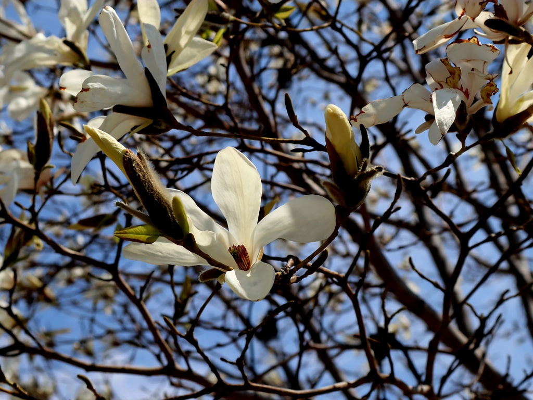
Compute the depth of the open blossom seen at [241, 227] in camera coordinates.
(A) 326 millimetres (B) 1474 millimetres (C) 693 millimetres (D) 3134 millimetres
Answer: A
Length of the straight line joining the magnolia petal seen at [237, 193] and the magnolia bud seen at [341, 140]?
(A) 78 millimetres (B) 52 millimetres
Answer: B
